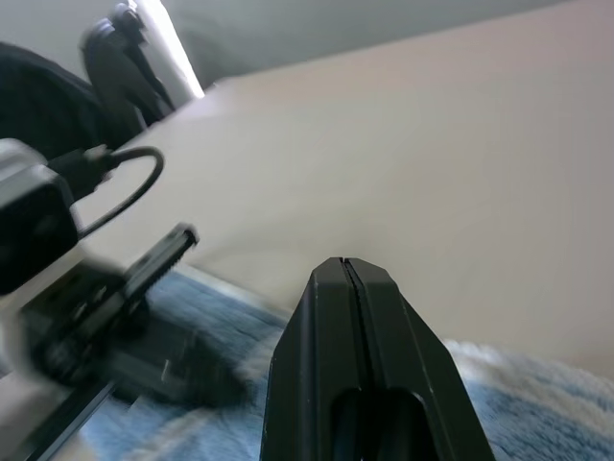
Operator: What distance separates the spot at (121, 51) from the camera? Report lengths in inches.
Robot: about 33.1 in
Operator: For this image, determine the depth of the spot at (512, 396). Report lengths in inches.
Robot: about 5.5 in
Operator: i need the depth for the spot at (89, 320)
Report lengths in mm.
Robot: about 157 mm
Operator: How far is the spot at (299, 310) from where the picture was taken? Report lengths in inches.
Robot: about 2.9 in
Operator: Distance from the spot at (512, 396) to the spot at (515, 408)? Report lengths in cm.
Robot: about 0.5 cm
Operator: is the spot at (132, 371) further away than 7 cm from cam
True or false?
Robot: true
